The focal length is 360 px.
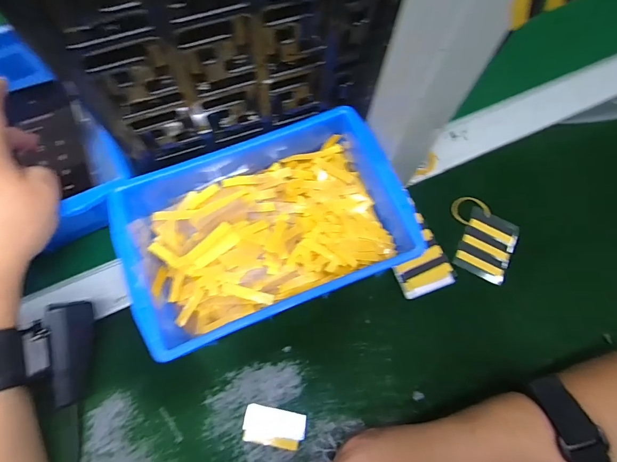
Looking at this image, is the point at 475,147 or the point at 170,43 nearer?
the point at 170,43

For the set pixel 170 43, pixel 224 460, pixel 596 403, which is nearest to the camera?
pixel 170 43

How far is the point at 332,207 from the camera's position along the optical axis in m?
0.30

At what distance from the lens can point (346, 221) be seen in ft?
0.94

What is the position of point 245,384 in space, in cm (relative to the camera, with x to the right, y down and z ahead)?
(-4.9, 11.8, 28.1)

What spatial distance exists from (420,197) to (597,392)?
21.2cm

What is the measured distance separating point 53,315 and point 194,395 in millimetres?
114

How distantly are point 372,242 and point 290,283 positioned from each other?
0.07 meters

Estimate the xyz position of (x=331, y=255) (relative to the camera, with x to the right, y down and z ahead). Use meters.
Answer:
(0.017, 0.018, 0.277)

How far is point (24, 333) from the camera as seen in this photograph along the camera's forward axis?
0.782ft

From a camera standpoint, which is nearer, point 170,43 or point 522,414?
point 170,43

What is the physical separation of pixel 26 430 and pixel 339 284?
219mm

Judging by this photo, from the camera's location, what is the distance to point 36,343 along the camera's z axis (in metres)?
0.24

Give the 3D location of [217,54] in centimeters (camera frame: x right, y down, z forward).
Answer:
(-5.0, -9.6, 19.7)

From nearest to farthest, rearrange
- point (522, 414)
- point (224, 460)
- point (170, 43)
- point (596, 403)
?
point (170, 43), point (522, 414), point (224, 460), point (596, 403)

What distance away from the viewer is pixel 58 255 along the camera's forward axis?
12.47 inches

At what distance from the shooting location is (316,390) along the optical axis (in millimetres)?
281

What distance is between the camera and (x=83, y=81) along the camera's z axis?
18.5cm

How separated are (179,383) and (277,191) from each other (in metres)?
0.17

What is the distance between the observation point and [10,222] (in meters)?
0.22

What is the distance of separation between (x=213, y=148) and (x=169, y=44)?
101 millimetres

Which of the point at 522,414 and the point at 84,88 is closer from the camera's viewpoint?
the point at 84,88

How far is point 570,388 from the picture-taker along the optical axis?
312mm
